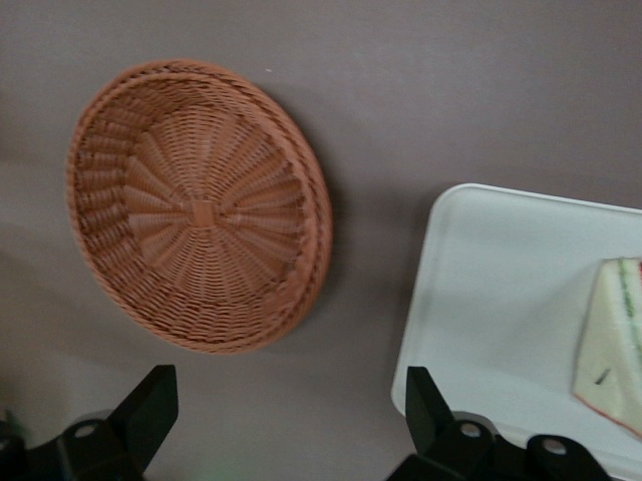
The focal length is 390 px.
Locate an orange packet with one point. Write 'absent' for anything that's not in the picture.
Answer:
absent
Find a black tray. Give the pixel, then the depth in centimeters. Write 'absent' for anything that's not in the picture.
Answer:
absent
Where in the image can you see the sandwich? Write 'absent' for anything that's not in the picture.
Answer:
x=614, y=342
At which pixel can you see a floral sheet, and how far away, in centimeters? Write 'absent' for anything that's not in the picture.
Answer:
absent
Tell me the distance between the camera and pixel x=67, y=44. I need it in centimeters.
Answer:
Approximately 42.2 centimeters.
tray visible?
Answer:
Yep.
